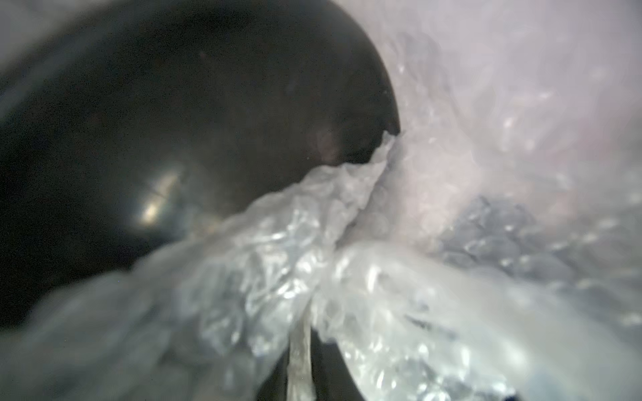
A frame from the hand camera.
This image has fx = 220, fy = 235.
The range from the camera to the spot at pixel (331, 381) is 0.057 meters.
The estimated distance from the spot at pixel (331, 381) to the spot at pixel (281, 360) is 0.019 meters.
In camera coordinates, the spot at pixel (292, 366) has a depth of 0.066 meters.
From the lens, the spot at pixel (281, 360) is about 0.069 meters away.
